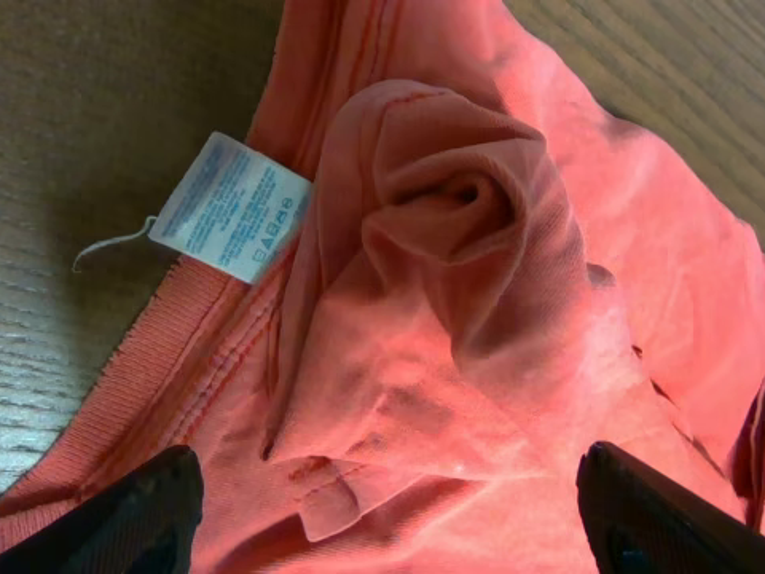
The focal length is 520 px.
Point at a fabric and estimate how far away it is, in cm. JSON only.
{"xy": [523, 303], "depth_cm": 12.3}
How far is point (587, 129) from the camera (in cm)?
17.9
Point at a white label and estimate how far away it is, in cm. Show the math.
Position in the image: (230, 217)
Edges: (205, 261), (264, 156)
Size in the image = √((264 - 205)² + (261 - 156)²) = 120 px
Physical size ≈ 3.2 cm
Depth = focal length × physical size / size in the image = 520 × 3.2 / 120 = 13.9 cm
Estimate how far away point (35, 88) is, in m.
0.121
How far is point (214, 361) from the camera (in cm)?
13.7
